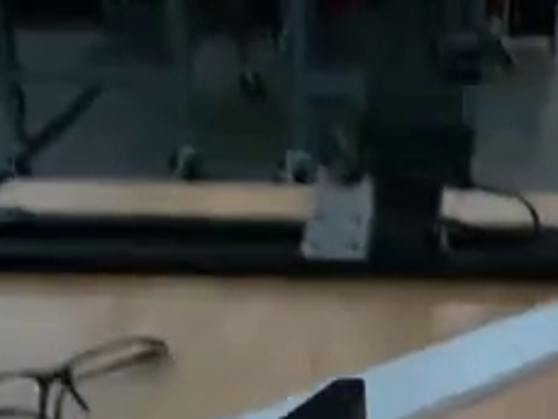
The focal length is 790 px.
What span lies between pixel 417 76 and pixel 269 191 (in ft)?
0.840

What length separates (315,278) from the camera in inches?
25.14

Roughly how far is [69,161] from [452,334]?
267.7cm

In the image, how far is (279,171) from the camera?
2.906 m

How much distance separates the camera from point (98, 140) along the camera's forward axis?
328.5cm

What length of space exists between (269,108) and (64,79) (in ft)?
2.712

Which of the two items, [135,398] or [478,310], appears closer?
[135,398]

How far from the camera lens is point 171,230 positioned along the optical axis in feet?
2.278

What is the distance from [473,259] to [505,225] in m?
0.064

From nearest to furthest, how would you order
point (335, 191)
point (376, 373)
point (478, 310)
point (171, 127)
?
point (376, 373), point (478, 310), point (335, 191), point (171, 127)

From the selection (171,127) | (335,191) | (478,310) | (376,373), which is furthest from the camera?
(171,127)

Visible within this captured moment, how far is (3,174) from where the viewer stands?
3.056 m

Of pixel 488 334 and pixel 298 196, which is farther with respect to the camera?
pixel 298 196

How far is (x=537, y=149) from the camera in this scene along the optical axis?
3024 millimetres

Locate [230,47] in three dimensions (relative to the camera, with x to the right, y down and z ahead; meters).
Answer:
(-0.211, -0.784, 4.064)

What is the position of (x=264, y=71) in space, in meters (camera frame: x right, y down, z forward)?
(-0.045, -0.623, 3.757)

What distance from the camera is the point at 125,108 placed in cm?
361.9

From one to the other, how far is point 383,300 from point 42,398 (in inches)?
9.72

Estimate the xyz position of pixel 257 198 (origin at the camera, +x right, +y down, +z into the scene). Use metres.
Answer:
(-0.017, -0.010, 0.770)

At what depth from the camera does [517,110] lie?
3.463 meters

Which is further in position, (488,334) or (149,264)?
(149,264)

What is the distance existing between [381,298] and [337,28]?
2.745 m

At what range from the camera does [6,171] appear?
10.098 feet
